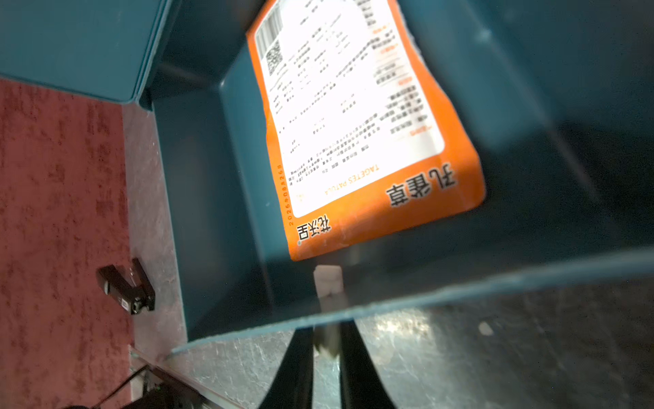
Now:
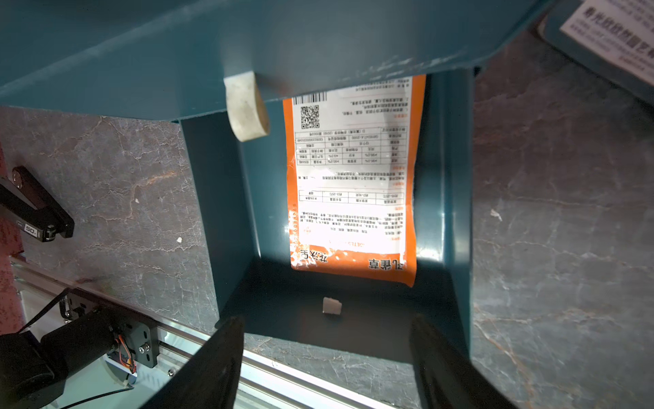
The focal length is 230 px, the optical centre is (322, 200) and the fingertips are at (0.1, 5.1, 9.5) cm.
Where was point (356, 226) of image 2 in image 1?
[352, 147]
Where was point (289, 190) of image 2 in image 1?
[271, 153]
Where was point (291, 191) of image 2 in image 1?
[273, 154]
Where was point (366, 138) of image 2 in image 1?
[331, 28]
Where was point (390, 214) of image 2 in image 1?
[393, 96]
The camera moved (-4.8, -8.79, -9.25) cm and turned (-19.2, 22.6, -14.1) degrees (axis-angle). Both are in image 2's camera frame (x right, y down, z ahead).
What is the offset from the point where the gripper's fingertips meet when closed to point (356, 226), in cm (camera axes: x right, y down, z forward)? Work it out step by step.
Match in image 1: (352, 147)
Lens distortion: small
Without the rotation = (352, 147) rotated by (19.2, -22.6, 14.1) degrees = (283, 52)
Disparity in y = 52 − 226 = -174 px
Pixels from centre = 52 − 200 = -148 px
Depth = (focal length × move down − pixels from centre × move ahead) ÷ disparity = (230 × (-8.79) − (-148) × (-9.25)) ÷ (-174) = (-2021.7 − 1369) ÷ (-174) = -3390.7 ÷ (-174) = 19.5 cm
Right of the camera ≈ 2.8 cm
Down from the camera ≈ 2.0 cm
Offset = (right, down, depth) − fingertips = (2.8, 2.0, 19.5) − (0.1, 5.1, 9.5) = (2.7, -3.1, 10.0) cm
Between the fingers? no
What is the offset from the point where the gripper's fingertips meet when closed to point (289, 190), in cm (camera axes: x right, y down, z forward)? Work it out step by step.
Match in image 1: (271, 153)
Lens distortion: small
Without the rotation = (271, 153) rotated by (19.2, -22.6, 14.1) degrees = (172, 13)
Disparity in y = 13 − 190 = -177 px
Pixels from centre = 13 − 200 = -187 px
Depth = (focal length × move down − pixels from centre × move ahead) ÷ disparity = (230 × (-8.79) − (-187) × (-9.25)) ÷ (-177) = (-2021.7 − 1729.75) ÷ (-177) = -3751.45 ÷ (-177) = 21.2 cm
Right of the camera = (x − centre x) × depth ÷ focal length = (289 − 322) × 21.2 ÷ 230 = -3.0 cm
Down from the camera = (y − centre y) × depth ÷ focal length = (190 − 200) × 21.2 ÷ 230 = -0.9 cm
Offset = (right, down, depth) − fingertips = (-3.0, -0.9, 21.2) − (0.1, 5.1, 9.5) = (-3.1, -6.0, 11.7) cm
Between the fingers? no
